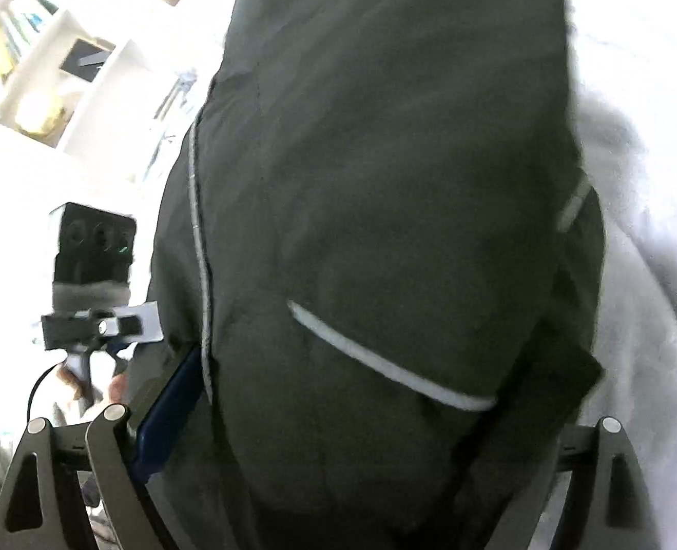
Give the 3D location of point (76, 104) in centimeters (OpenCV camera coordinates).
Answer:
(-100.8, -64.5, 77.1)

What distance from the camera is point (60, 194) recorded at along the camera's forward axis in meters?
0.79

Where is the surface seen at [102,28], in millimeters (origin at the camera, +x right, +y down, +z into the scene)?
(-958, -1003, 716)

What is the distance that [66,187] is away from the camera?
81.0cm

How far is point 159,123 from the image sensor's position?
1.02m

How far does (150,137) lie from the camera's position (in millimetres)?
1066

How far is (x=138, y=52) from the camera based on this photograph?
0.92m

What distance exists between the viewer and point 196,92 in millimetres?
955

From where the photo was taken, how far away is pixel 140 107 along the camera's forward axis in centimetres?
102.0

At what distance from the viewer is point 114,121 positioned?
0.94 metres

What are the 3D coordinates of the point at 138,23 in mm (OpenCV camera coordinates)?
(-769, -974, 750)

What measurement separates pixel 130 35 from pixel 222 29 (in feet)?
1.51

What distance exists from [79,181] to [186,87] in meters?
0.57

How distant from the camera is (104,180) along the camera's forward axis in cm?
94.2
